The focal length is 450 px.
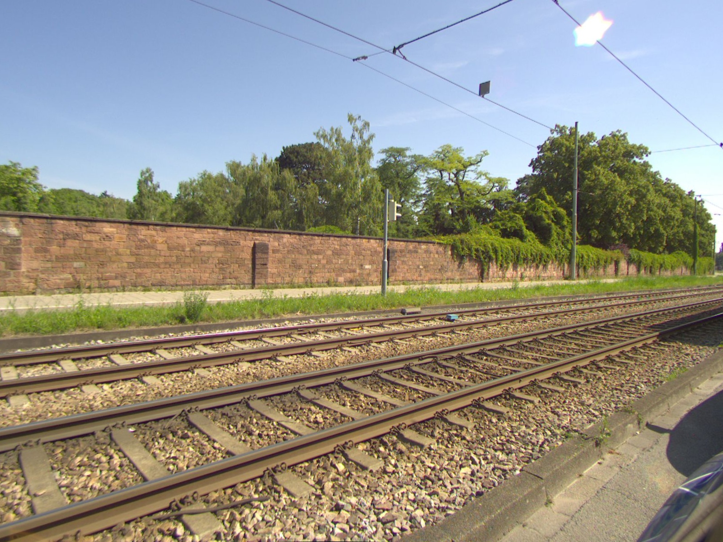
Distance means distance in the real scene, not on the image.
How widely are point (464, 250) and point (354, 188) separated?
17584mm

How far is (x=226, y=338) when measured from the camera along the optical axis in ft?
25.5

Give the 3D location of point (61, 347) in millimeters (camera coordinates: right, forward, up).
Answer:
(-4557, 6547, -1114)

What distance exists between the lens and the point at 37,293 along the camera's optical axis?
11165 mm

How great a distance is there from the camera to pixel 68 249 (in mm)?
11683

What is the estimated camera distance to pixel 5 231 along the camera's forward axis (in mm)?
10644

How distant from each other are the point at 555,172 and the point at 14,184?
232ft

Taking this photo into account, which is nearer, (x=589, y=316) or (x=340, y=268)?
(x=589, y=316)

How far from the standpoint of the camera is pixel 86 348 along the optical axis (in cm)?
623

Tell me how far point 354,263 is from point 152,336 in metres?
12.0

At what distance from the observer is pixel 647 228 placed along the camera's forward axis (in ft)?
218

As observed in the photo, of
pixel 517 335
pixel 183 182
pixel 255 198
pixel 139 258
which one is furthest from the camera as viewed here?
pixel 183 182

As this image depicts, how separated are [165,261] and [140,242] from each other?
917 millimetres

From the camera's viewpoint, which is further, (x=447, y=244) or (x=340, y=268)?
(x=447, y=244)

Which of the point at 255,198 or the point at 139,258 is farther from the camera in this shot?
the point at 255,198

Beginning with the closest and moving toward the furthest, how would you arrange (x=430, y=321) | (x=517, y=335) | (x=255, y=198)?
(x=517, y=335), (x=430, y=321), (x=255, y=198)

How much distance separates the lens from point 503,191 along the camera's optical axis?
50816 millimetres

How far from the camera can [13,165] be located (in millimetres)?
58643

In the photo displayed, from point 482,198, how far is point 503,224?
1601 cm

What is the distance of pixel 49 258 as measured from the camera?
37.4 ft

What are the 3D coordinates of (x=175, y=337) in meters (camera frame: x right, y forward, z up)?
(-3.28, 7.69, -1.12)

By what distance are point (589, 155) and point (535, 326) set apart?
150 ft

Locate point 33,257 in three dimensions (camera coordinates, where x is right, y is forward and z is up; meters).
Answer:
(-8.54, 11.15, 0.33)
